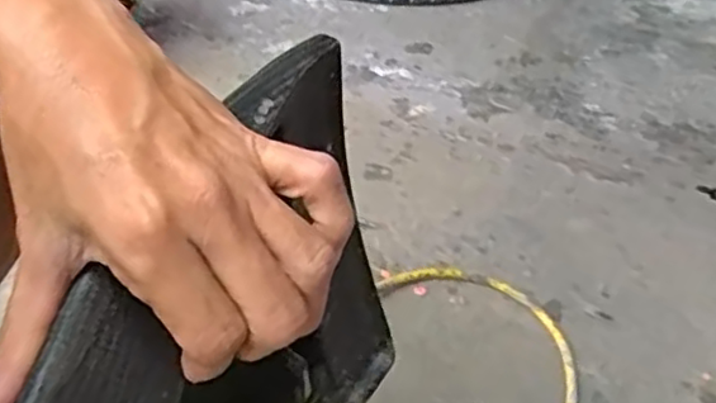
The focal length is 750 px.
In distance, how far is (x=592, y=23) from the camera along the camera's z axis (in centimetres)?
137.1

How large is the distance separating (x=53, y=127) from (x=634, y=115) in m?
1.016

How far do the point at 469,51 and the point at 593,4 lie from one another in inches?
13.70

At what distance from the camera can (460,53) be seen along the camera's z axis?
4.023 ft

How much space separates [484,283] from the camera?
0.813 m

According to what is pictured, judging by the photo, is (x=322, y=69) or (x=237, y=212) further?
(x=322, y=69)

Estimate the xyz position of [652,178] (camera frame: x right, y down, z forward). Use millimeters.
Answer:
(377, -32, 996)

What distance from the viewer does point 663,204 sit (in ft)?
3.167

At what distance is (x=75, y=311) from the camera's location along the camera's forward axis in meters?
0.237

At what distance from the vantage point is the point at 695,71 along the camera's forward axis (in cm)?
123.9

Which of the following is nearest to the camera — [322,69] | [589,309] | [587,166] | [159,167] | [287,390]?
[159,167]

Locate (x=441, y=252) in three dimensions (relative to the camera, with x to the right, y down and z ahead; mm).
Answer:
(92, 56, 848)

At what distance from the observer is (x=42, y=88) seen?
22.9cm

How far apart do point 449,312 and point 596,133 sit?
1.398 ft

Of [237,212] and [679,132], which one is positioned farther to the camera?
[679,132]

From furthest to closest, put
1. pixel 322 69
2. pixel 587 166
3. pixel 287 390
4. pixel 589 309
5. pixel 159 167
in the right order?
pixel 587 166, pixel 589 309, pixel 287 390, pixel 322 69, pixel 159 167

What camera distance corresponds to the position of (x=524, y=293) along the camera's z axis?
80.4 centimetres

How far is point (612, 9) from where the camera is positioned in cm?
142.3

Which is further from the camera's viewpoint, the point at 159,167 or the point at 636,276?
the point at 636,276

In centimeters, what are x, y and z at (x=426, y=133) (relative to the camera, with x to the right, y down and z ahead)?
(9.4, -9.5, 105.0)

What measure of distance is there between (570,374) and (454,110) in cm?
48.2

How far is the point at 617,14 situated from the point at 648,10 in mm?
65

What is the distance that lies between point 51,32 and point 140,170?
6.2cm
